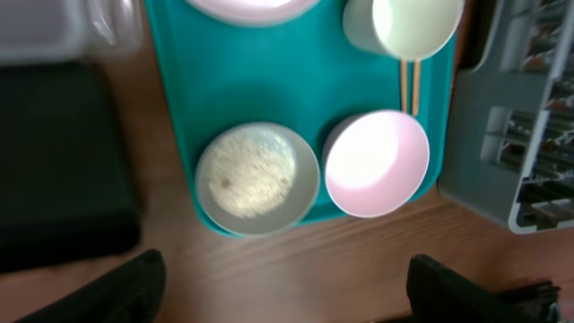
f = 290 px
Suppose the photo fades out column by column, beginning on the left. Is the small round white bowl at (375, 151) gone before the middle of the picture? no
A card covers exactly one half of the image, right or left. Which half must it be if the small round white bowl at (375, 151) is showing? left
